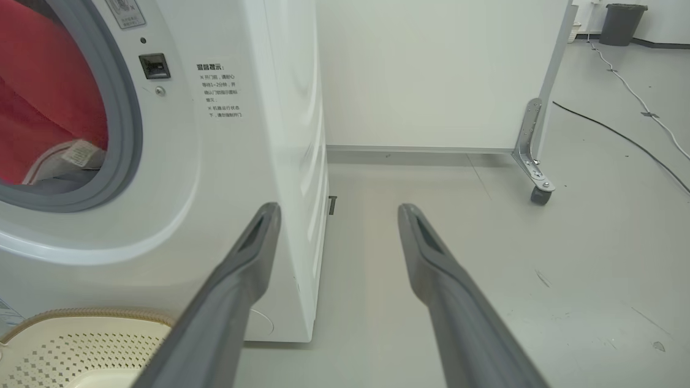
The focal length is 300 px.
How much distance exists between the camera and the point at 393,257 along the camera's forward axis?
0.65 metres

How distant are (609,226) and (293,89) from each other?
804 mm

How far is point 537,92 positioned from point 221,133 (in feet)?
2.66

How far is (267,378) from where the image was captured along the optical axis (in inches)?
17.93

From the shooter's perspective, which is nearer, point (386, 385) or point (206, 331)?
point (206, 331)

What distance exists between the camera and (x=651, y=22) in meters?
2.11

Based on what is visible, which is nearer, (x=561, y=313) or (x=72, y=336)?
(x=72, y=336)

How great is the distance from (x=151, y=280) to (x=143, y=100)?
244mm

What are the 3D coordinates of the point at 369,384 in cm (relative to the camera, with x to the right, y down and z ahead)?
(3.5, 28.1, 45.5)

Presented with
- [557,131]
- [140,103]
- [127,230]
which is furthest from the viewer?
[557,131]

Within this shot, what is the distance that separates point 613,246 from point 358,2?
77.4cm

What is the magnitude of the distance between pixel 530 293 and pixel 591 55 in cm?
213.2

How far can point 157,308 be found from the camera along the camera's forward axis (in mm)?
416

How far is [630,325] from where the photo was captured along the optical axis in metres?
0.53

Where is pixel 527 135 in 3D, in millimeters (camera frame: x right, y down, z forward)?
(497, -161, 844)

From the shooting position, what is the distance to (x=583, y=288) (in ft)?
1.95

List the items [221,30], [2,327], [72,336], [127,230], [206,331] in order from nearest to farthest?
[206,331], [221,30], [127,230], [72,336], [2,327]

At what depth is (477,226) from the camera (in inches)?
28.92

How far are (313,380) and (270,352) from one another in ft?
0.27

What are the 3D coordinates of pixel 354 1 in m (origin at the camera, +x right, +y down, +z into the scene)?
(0.021, -0.431, 0.656)

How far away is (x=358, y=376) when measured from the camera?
1.521 feet

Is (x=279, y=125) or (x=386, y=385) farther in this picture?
(x=386, y=385)

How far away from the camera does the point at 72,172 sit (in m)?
0.36
